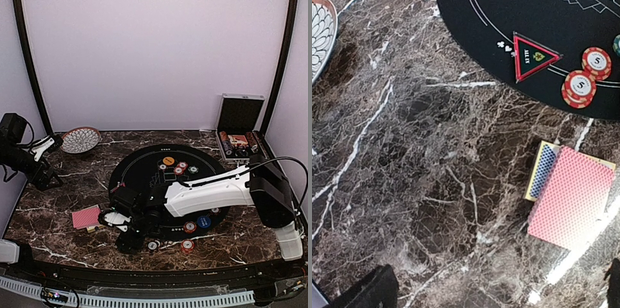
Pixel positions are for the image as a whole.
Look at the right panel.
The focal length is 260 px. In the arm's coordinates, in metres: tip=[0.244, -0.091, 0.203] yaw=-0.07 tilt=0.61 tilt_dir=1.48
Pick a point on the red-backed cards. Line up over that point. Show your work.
Red-backed cards: pixel (571, 195)
Spot straight below the gripper: (498, 224)
Error right in the image ≈ 0.074 m
Error up in the image ≈ 0.031 m
Image right, in the arm's axes = (cos(yaw), sin(yaw)) = (cos(-0.07), sin(-0.07)) = (0.998, -0.070)
Image up, in the arm's axes = (-sin(yaw), cos(yaw)) = (0.070, 0.998)
Move = error right × image right + error up × image up = 0.074 × (0.998, -0.070) + 0.031 × (0.070, 0.998) = (0.076, 0.026) m
Target = tip + move = (0.244, -0.091) + (0.076, 0.026) = (0.320, -0.065) m
Length of the move = √(0.076² + 0.026²) = 0.080 m
Lined up to begin with (within 0.02 m)? 0.080 ≥ 0.02, so no
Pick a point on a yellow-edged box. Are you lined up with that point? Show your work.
Yellow-edged box: pixel (539, 169)
Spot straight below the gripper: (498, 224)
Error right in the image ≈ 0.044 m
Error up in the image ≈ 0.060 m
Image right, in the arm's axes = (cos(yaw), sin(yaw)) = (cos(-0.07), sin(-0.07)) = (0.998, -0.070)
Image up, in the arm's axes = (-sin(yaw), cos(yaw)) = (0.070, 0.998)
Move = error right × image right + error up × image up = 0.044 × (0.998, -0.070) + 0.060 × (0.070, 0.998) = (0.048, 0.057) m
Target = tip + move = (0.244, -0.091) + (0.048, 0.057) = (0.292, -0.034) m
Length of the move = √(0.048² + 0.057²) = 0.075 m
Lined up (within 0.02 m)? 0.075 ≥ 0.02, so no
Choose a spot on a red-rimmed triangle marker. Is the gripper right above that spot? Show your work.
Red-rimmed triangle marker: pixel (533, 55)
Spot straight below the gripper: (498, 224)
Error right in the image ≈ 0.046 m
Error up in the image ≈ 0.201 m
Image right, in the arm's axes = (cos(yaw), sin(yaw)) = (cos(-0.07), sin(-0.07)) = (0.998, -0.070)
Image up, in the arm's axes = (-sin(yaw), cos(yaw)) = (0.070, 0.998)
Move = error right × image right + error up × image up = 0.046 × (0.998, -0.070) + 0.201 × (0.070, 0.998) = (0.060, 0.197) m
Target = tip + move = (0.244, -0.091) + (0.060, 0.197) = (0.304, 0.106) m
Length of the move = √(0.060² + 0.197²) = 0.206 m
Lined up (within 0.02 m)? 0.206 ≥ 0.02, so no
